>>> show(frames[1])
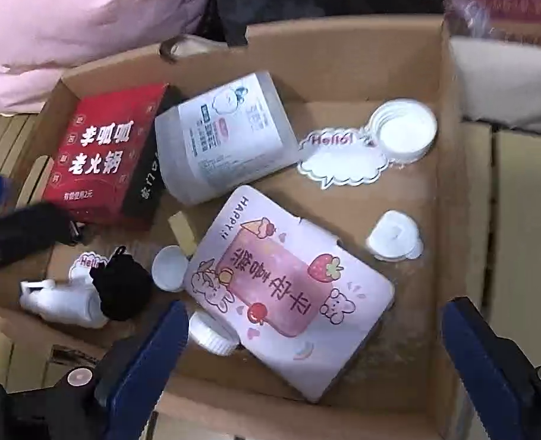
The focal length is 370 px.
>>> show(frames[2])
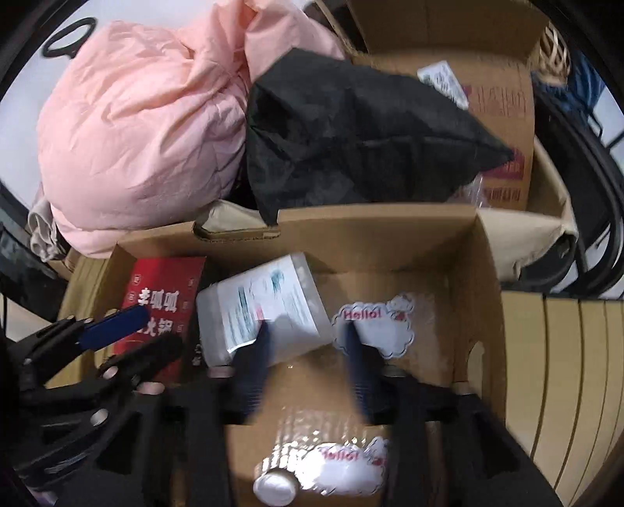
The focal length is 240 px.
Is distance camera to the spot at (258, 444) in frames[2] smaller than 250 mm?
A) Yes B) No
A)
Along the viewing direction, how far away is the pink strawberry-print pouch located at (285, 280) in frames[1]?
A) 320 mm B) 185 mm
B)
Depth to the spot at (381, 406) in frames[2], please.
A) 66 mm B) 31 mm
A)
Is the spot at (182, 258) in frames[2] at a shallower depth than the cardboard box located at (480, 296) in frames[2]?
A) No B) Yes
A)
